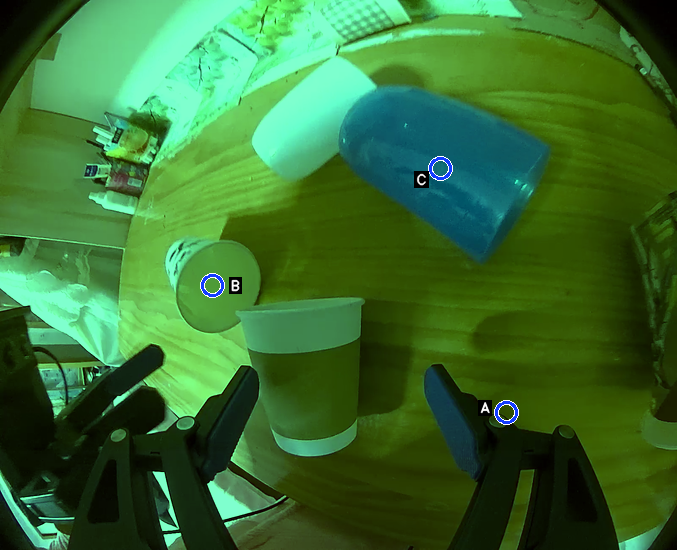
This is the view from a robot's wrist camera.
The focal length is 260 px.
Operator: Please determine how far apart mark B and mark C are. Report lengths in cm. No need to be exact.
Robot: About 16 cm apart.
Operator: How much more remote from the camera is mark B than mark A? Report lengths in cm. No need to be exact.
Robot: Around 5 cm, I think.
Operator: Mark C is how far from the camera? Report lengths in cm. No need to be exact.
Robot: 9 cm, roughly.
